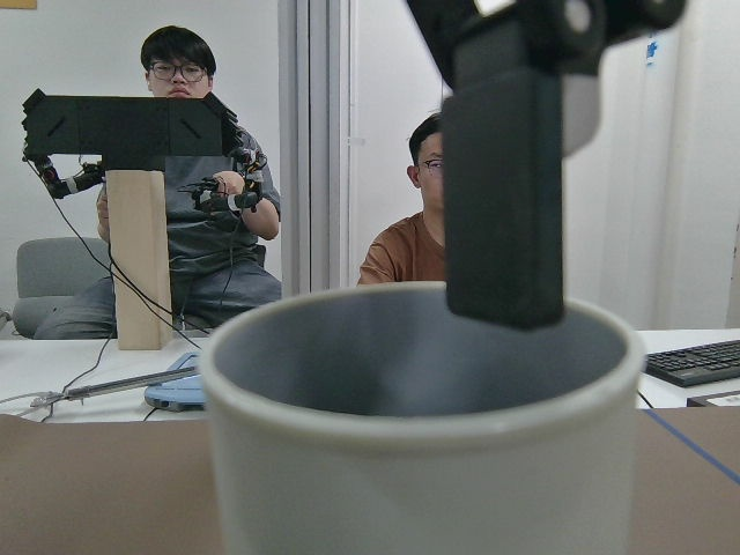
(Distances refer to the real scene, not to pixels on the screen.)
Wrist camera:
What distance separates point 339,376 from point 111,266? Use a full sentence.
As the crow flies, point 339,376 to point 111,266 is 1.216 metres.
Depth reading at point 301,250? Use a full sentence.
Measured from the camera, point 301,250 is 0.556 metres away.
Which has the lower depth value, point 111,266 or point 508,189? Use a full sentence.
Checking point 111,266 against point 508,189, the one with less depth is point 508,189.
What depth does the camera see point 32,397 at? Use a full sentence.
From the lens, point 32,397 is about 0.918 metres away.
